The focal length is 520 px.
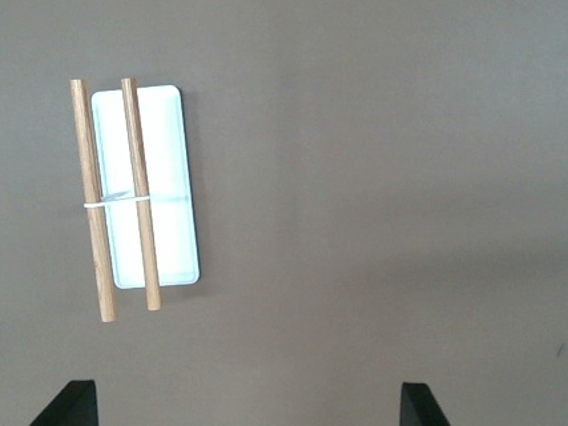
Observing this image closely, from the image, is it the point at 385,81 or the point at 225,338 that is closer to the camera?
the point at 385,81

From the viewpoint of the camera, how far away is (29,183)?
0.639 meters

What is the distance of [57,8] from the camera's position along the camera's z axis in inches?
24.16

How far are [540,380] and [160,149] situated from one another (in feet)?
1.844

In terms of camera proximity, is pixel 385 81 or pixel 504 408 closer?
pixel 385 81

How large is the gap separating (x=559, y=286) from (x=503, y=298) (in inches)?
2.79

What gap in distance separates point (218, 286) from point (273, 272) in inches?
2.81

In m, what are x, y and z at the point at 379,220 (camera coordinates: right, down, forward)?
(0.118, 0.009, 0.637)

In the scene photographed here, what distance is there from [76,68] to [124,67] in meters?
0.059

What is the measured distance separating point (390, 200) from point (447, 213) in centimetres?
7.3

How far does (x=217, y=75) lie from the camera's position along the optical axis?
62.0 cm

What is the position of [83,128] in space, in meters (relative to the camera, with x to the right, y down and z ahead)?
(-0.197, -0.083, 0.503)

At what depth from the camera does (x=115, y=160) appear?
2.050ft

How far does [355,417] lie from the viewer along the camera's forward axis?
26.27 inches

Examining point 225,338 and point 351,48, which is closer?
point 351,48

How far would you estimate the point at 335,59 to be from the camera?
616mm

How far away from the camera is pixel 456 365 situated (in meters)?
0.657

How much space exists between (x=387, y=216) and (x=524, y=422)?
32.7 centimetres

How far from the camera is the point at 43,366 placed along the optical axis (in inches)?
26.24

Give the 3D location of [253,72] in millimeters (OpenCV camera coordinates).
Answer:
(-37, -168, 619)

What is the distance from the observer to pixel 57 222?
64.4 cm
